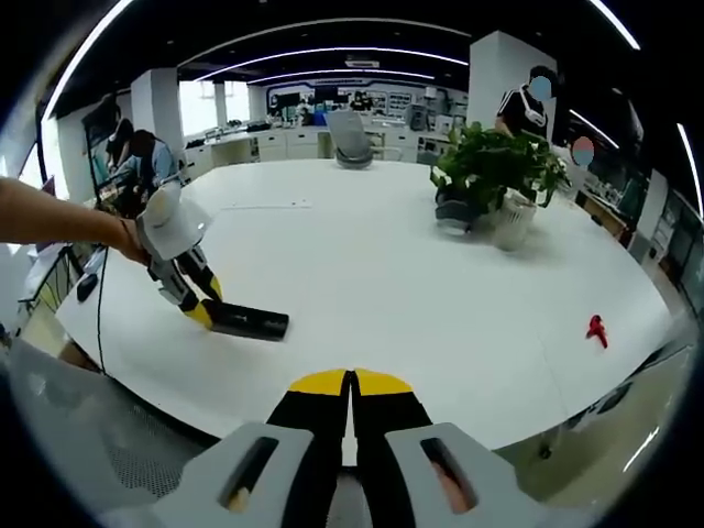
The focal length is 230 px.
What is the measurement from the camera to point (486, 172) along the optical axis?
0.463 m

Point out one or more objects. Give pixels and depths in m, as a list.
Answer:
- table (440, 308): 0.346 m
- potted plant (484, 175): 0.473 m
- white ribbed pot (505, 230): 0.455 m

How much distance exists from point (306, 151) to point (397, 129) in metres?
1.118

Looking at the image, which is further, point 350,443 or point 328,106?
point 328,106

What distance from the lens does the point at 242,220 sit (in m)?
0.575

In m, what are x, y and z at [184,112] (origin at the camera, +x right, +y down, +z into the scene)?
(-3.411, -3.104, 3.066)

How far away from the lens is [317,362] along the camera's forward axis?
0.274 m

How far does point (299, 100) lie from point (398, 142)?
11.894 ft

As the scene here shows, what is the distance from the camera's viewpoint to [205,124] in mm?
3730

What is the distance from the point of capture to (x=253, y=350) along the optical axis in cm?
28.2

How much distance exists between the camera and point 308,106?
4.435 metres

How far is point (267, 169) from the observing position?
981 mm

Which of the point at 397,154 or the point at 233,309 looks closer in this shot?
the point at 233,309

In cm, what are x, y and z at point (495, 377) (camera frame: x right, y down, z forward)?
(19.7, 15.5, 24.2)

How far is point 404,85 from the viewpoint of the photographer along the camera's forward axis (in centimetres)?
418.6

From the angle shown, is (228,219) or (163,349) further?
(228,219)

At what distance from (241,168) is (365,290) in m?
1.049

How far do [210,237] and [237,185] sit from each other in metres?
0.412
